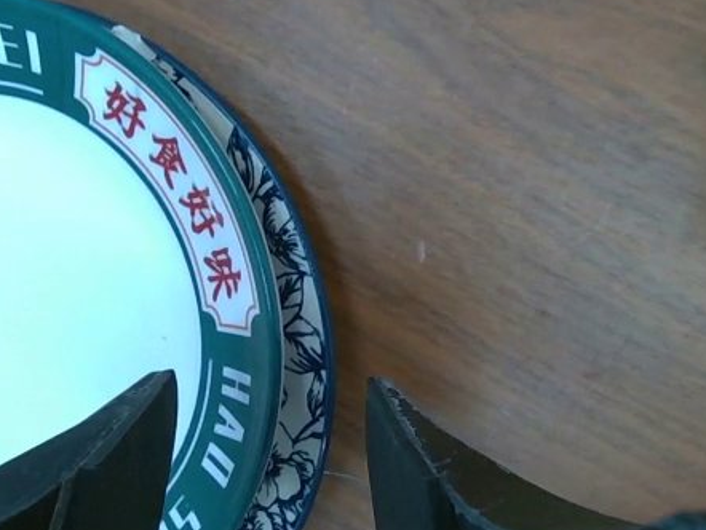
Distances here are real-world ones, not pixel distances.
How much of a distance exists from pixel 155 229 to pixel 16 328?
0.062 metres

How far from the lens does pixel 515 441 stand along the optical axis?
0.187 meters

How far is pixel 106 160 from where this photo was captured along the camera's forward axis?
179mm

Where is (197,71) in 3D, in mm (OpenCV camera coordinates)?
(-48, -59, 188)

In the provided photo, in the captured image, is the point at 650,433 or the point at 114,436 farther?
the point at 650,433

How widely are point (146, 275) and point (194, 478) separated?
0.063m

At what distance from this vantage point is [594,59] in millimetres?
174

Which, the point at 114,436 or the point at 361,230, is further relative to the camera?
the point at 361,230

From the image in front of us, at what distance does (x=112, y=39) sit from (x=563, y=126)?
122 mm

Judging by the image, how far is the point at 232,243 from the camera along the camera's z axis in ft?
0.535

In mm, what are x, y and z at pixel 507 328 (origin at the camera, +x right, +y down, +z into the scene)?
(44, 18, 184)

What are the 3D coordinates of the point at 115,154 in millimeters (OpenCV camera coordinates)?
(-69, -32, 177)

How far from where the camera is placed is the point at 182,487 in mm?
178

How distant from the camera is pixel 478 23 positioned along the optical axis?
0.581 ft

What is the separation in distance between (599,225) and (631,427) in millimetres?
58

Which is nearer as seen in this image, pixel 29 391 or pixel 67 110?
pixel 67 110

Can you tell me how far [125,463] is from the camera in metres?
0.098

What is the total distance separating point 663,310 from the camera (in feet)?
0.585

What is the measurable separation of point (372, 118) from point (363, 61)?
16mm

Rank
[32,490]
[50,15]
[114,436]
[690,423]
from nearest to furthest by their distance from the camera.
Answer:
[32,490], [114,436], [50,15], [690,423]

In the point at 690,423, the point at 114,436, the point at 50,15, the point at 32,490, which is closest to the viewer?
the point at 32,490

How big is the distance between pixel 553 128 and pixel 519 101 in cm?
1.2

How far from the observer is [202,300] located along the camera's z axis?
176 mm
